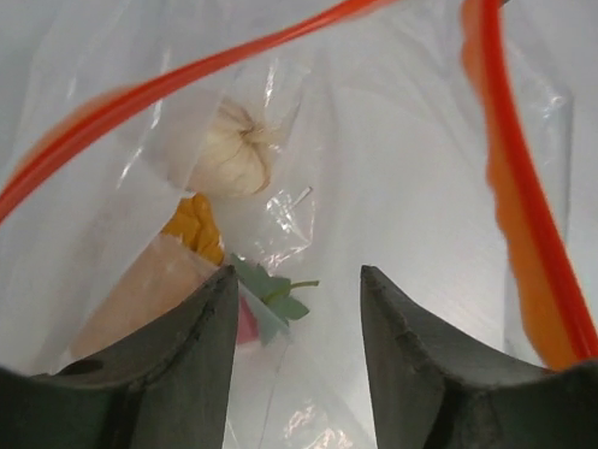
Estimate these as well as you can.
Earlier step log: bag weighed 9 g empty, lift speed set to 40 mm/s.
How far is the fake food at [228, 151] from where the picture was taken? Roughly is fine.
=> 21 centimetres
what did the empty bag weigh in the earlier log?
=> 9 g
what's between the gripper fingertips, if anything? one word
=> nothing
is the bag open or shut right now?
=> It's open, with the two edges spread apart.
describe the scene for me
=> A clear plastic bag with orange-red strips along its opening fills most of the view. Inside, toward the left, are food-like items, including a pale round bulb and something with green leaves and a stem. Two dark gripper fingers come in from the bottom corners.
